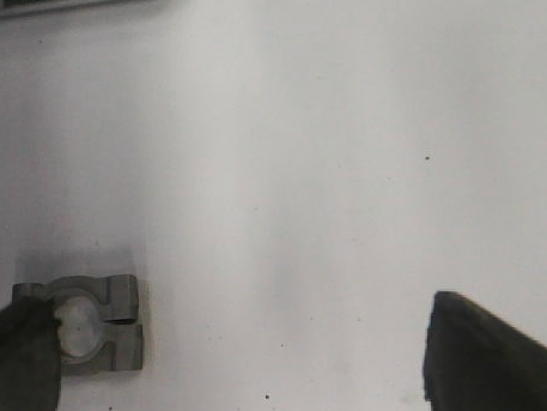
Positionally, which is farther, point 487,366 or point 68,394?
point 68,394

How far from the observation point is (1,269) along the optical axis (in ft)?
0.841

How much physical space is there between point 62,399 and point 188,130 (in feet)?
0.422

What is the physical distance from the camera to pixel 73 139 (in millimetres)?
270

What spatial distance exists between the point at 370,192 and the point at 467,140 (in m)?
0.048

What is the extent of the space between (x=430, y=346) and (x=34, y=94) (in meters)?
0.232

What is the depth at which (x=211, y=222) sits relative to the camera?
0.258 meters

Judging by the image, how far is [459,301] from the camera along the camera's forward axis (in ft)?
0.348

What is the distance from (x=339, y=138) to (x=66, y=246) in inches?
5.18

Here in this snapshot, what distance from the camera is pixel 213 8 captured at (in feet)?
0.929

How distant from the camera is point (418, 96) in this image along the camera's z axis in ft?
0.883

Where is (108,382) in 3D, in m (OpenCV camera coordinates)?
(-0.069, 0.074, 0.244)

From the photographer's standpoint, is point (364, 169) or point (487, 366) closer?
point (487, 366)

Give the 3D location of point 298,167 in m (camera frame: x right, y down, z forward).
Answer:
(0.011, -0.017, 0.263)

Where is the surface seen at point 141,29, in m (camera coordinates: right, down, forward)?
(-0.064, -0.086, 0.282)

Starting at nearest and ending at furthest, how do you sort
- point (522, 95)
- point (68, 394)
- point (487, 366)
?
1. point (487, 366)
2. point (68, 394)
3. point (522, 95)

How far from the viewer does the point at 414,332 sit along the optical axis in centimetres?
24.5

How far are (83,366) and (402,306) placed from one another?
0.133 m

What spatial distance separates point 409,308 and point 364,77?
0.105 metres

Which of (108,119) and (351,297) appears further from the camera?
(108,119)

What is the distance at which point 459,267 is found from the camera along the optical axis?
0.823 feet

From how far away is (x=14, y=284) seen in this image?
25.4cm

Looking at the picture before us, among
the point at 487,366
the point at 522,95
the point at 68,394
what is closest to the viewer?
the point at 487,366
